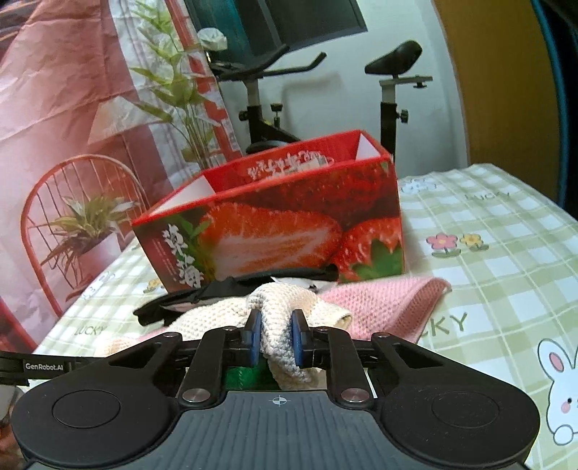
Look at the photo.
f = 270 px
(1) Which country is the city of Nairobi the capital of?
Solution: Nairobi is the capital of Kenya.
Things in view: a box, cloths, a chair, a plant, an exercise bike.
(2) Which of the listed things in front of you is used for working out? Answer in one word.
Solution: Bike
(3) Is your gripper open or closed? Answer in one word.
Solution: Open
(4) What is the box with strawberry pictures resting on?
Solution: A patterned tablecloth
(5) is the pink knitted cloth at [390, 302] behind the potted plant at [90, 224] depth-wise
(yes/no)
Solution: No
